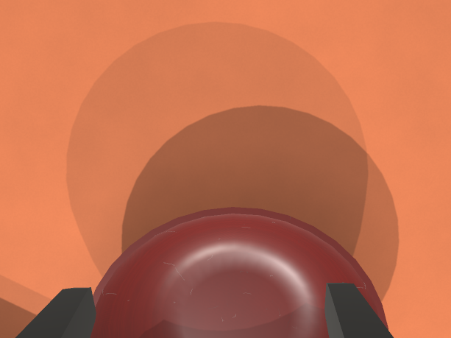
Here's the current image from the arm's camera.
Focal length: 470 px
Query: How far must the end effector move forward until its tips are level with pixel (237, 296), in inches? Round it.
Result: 4
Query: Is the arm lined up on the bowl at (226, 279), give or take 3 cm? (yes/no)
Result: no
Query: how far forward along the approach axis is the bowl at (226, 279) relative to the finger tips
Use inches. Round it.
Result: 4
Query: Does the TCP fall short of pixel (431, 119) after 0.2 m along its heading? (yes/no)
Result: no
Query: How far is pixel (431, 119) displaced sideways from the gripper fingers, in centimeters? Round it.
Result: right 10
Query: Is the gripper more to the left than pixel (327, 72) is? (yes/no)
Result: yes
